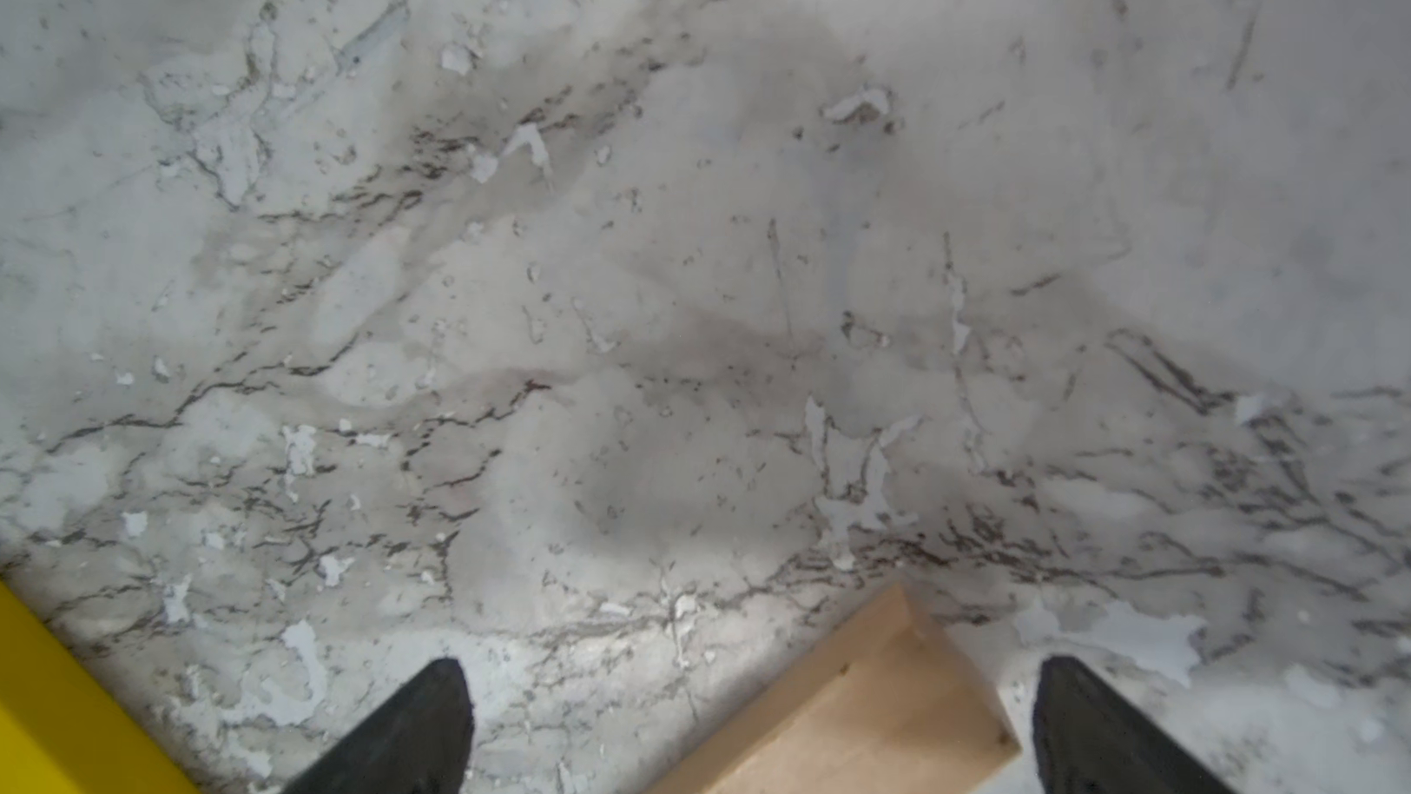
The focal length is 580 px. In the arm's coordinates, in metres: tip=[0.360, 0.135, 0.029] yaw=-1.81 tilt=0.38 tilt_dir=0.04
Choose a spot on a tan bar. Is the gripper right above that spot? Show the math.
Tan bar: at (810, 750)
Going straight down, the gripper lands at: (752, 622)
Gap right in the image ≈ 0.011 m
Gap up in the image ≈ -0.013 m
Image right, in the arm's axes = (cos(yaw), sin(yaw)) = (cos(-1.81), sin(-1.81)) = (-0.237, -0.972)
Image up, in the arm's axes = (-sin(yaw), cos(yaw)) = (0.972, -0.237)
Move = gap right × image right + gap up × image up = 0.011 × (-0.237, -0.972) + (-0.013) × (0.972, -0.237) = (-0.015, -0.008) m
Goal = tip + move = (0.360, 0.135) + (-0.015, -0.008) = (0.345, 0.127) m
Length of the move = √((-0.015)² + (-0.008)²) = 0.017 m
Lined up (within 0.02 m)? 0.017 < 0.02, so yes
